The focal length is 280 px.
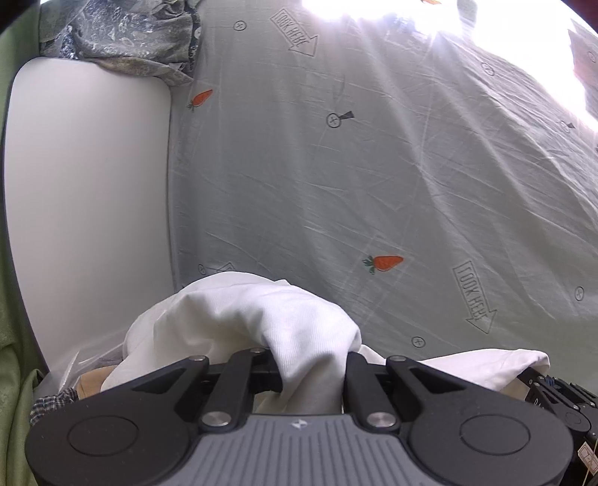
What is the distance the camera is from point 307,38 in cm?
39.1

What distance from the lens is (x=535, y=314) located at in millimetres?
374

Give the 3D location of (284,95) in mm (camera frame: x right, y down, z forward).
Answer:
(-26, -329, 443)

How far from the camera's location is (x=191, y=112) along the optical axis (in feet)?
1.657

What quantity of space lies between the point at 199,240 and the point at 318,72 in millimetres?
436

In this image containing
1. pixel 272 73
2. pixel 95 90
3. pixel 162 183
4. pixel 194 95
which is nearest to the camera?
pixel 95 90

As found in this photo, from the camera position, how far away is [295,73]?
1.387 feet

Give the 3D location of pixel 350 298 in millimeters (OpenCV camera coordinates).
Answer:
(101, 52, 534)

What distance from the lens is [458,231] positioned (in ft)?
1.320

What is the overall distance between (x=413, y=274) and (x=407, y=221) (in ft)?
0.316

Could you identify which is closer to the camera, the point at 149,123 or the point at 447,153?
the point at 447,153

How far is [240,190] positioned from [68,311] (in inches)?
16.19

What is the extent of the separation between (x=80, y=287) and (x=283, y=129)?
47.1 centimetres

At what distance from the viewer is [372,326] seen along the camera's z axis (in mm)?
537

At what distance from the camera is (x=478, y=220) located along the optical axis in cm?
38.5

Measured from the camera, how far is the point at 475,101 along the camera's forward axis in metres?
0.329

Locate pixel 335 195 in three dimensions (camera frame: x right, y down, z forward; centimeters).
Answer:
(6.6, -13.5, 47.3)

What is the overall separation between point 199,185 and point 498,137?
0.592m

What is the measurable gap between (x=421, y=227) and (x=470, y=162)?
0.472 feet

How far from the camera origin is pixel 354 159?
1.440 ft

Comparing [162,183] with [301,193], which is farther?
[162,183]

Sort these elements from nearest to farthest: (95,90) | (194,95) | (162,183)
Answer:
(95,90)
(194,95)
(162,183)

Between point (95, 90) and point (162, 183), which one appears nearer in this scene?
point (95, 90)
